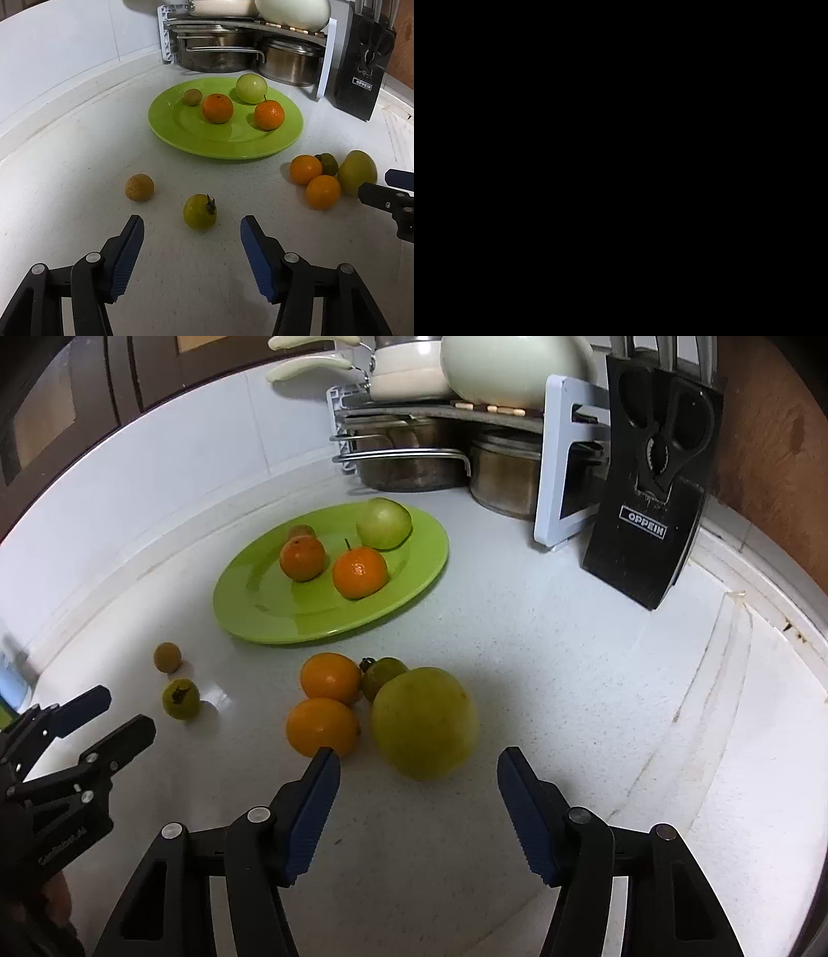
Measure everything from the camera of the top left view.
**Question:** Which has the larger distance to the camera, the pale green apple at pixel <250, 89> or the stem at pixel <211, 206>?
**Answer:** The pale green apple, I'd say.

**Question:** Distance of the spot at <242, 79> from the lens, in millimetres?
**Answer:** Its depth is about 286 mm.

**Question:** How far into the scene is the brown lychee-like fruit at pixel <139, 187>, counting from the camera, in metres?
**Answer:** 0.175 m or so.

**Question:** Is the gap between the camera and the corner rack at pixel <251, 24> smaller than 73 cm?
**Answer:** yes

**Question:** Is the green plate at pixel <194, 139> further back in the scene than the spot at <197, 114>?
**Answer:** no

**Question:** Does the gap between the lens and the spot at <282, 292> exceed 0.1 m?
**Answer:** no

